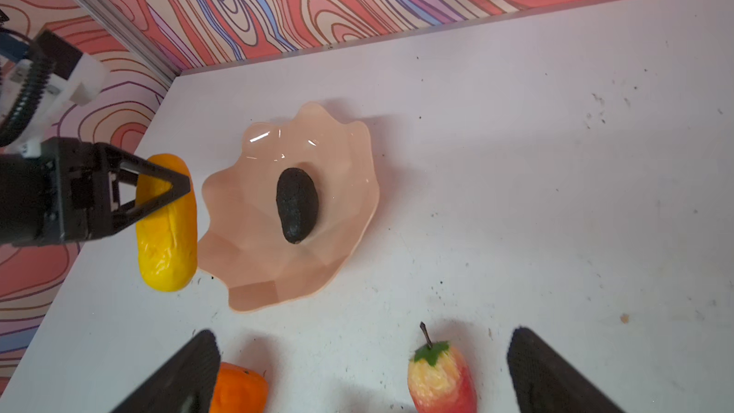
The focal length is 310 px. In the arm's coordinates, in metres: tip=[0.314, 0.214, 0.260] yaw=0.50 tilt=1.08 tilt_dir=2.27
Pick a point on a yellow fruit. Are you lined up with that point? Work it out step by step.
Yellow fruit: pixel (169, 228)
Going straight down, the gripper lands at: (443, 368)
Gap right in the image ≈ -0.223 m
Gap up in the image ≈ 0.106 m
Image right, in the arm's axes = (cos(yaw), sin(yaw)) = (cos(0.50), sin(0.50)) = (0.878, 0.479)
Image up, in the arm's axes = (-sin(yaw), cos(yaw)) = (-0.479, 0.878)
Move = gap right · image right + gap up · image up = -0.223 · (0.878, 0.479) + 0.106 · (-0.479, 0.878) = (-0.247, -0.014) m
Target = tip + move = (0.314, 0.214) + (-0.247, -0.014) = (0.067, 0.200) m
Distance to move = √((-0.247)² + (-0.014)²) = 0.247 m
Lined up (within 0.02 m)? 0.247 ≥ 0.02, so no
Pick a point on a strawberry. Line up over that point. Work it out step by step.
Strawberry: pixel (439, 379)
Going straight down, the gripper lands at: (443, 368)
Gap right in the image ≈ -0.004 m
Gap up in the image ≈ -0.007 m
Image right, in the arm's axes = (cos(yaw), sin(yaw)) = (cos(0.50), sin(0.50)) = (0.878, 0.479)
Image up, in the arm's axes = (-sin(yaw), cos(yaw)) = (-0.479, 0.878)
Move = gap right · image right + gap up · image up = -0.004 · (0.878, 0.479) + (-0.007) · (-0.479, 0.878) = (0.000, -0.008) m
Target = tip + move = (0.314, 0.214) + (0.000, -0.008) = (0.314, 0.206) m
Distance to move = √(0.000² + (-0.008)²) = 0.008 m
Lined up already (within 0.02 m)? 0.008 < 0.02, so yes
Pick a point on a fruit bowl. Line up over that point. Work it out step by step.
Fruit bowl: pixel (270, 270)
Going straight down, the gripper lands at: (443, 368)
Gap right in the image ≈ -0.199 m
Gap up in the image ≈ 0.102 m
Image right, in the arm's axes = (cos(yaw), sin(yaw)) = (cos(0.50), sin(0.50)) = (0.878, 0.479)
Image up, in the arm's axes = (-sin(yaw), cos(yaw)) = (-0.479, 0.878)
Move = gap right · image right + gap up · image up = -0.199 · (0.878, 0.479) + 0.102 · (-0.479, 0.878) = (-0.224, -0.006) m
Target = tip + move = (0.314, 0.214) + (-0.224, -0.006) = (0.090, 0.208) m
Distance to move = √((-0.224)² + (-0.006)²) = 0.224 m
Lined up already (within 0.02 m)? 0.224 ≥ 0.02, so no
